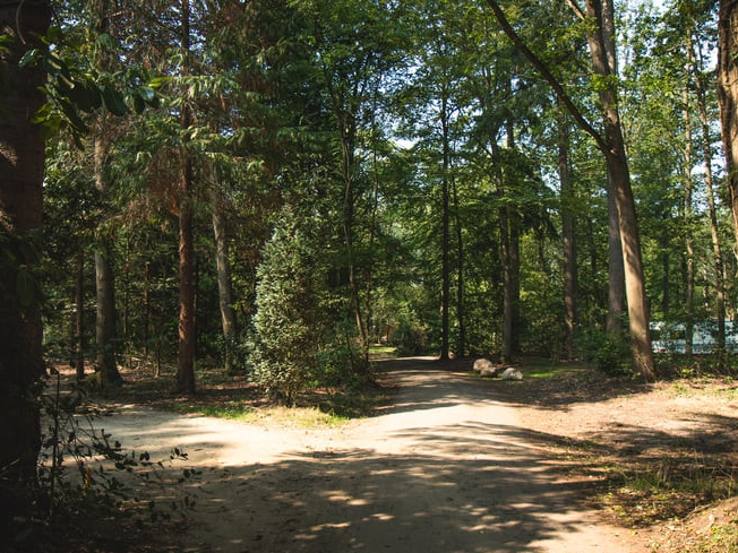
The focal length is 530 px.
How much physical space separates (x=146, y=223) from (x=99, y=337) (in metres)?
3.64

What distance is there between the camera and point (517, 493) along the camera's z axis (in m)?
5.78

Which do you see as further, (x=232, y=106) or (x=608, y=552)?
(x=232, y=106)

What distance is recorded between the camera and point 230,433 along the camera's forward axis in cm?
867

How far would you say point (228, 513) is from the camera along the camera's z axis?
518cm

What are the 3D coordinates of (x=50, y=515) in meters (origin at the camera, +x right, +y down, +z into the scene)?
(-2.02, 1.52, 3.42)

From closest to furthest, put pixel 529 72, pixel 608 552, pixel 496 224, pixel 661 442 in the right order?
pixel 608 552, pixel 661 442, pixel 529 72, pixel 496 224

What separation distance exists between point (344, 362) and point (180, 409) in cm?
432

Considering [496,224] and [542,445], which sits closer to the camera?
[542,445]

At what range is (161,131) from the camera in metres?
12.1

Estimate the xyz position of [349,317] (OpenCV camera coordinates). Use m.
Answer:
(-0.60, 1.26, 16.29)

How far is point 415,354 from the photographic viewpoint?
2925 centimetres

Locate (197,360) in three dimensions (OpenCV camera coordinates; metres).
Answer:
(-7.33, 3.59, 22.83)

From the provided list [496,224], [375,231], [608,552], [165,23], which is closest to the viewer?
[608,552]

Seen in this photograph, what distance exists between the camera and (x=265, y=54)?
13.2m

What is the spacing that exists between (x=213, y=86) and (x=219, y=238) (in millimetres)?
6253

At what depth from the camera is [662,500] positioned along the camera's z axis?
17.6 ft

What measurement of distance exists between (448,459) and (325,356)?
198 inches

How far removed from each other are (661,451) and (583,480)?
1.87m

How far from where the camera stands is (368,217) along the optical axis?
22.3m

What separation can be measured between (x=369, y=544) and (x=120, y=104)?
3938mm

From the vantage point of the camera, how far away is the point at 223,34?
41.1 feet

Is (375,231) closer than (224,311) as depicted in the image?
No
